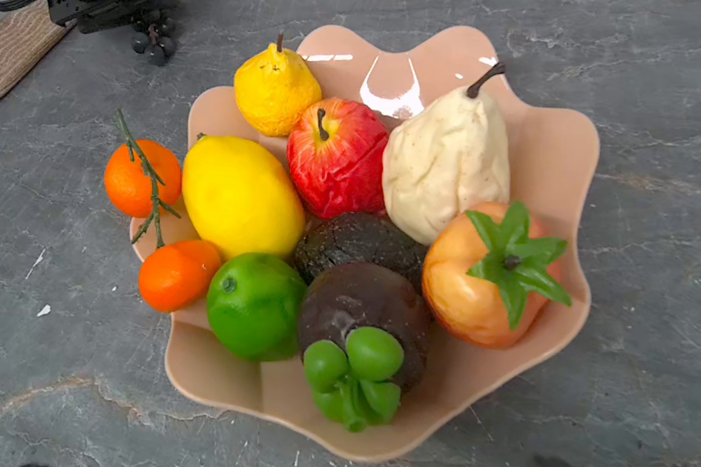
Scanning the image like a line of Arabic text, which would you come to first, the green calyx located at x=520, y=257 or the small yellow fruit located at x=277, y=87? The green calyx
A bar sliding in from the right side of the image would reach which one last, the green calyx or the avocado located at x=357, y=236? The avocado
